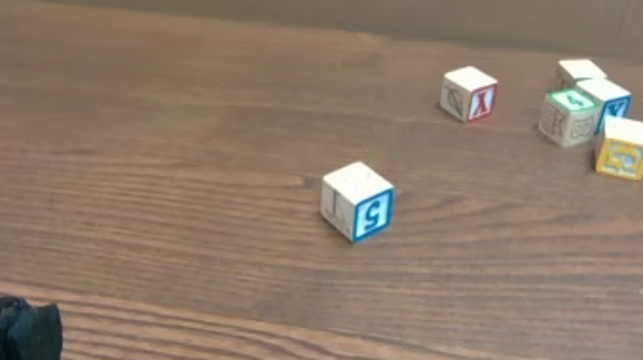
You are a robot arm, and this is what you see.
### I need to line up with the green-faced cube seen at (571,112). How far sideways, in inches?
right 6.4

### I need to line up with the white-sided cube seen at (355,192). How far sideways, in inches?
right 0.3

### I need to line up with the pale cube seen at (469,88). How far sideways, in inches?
right 3.7

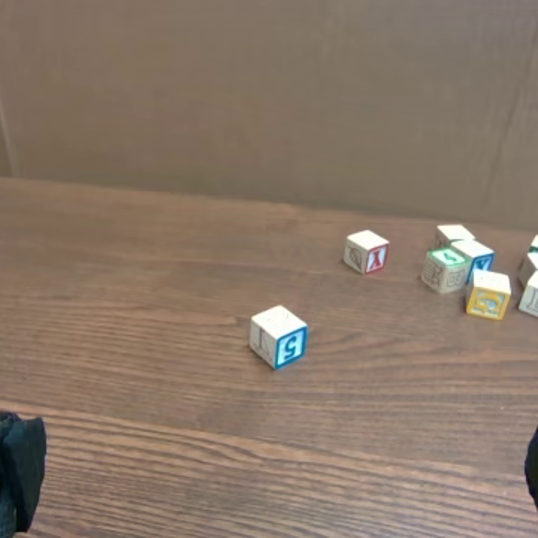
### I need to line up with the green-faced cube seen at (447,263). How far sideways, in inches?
right 6.4

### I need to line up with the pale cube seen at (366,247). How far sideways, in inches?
right 3.7

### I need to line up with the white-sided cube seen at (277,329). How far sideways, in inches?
right 0.3

